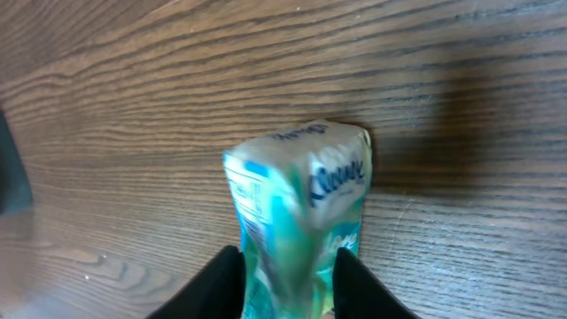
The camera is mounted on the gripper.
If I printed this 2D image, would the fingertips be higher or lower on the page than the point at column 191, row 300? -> higher
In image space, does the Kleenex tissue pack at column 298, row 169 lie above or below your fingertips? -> above
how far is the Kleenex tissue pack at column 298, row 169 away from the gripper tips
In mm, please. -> 37 mm
